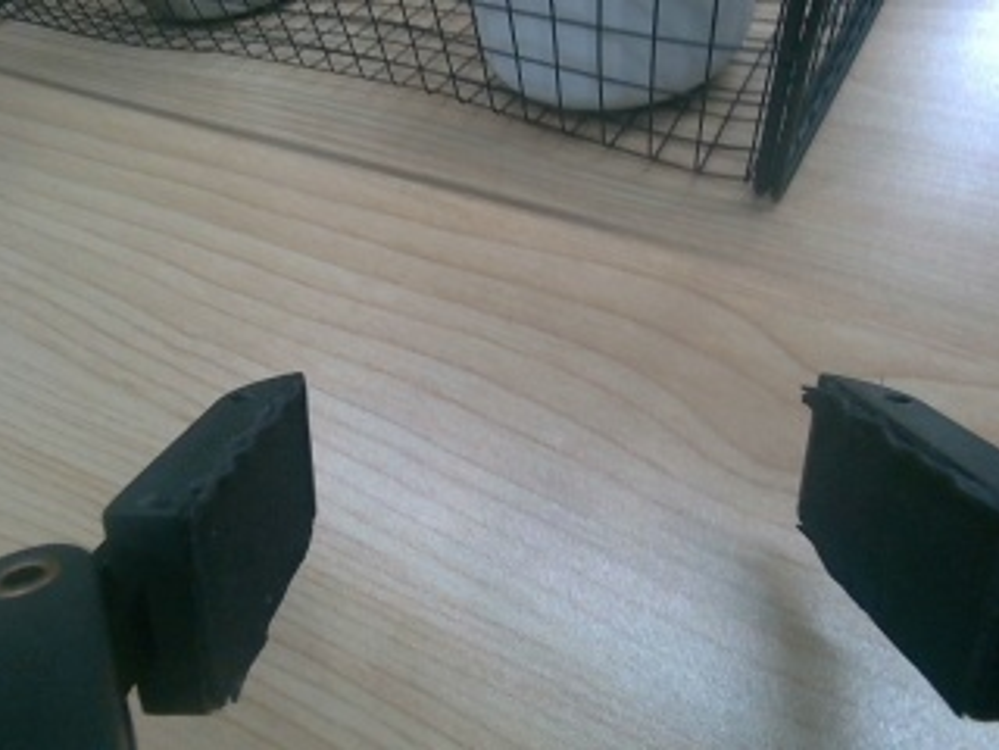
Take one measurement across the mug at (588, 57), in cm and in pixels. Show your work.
Physical size ≈ 7.4 cm
Edge pixels: (482, 57), (735, 57)
Size in pixels = 735 − 482 = 253 px
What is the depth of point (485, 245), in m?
0.177
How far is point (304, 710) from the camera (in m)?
0.114
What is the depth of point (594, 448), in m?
0.137
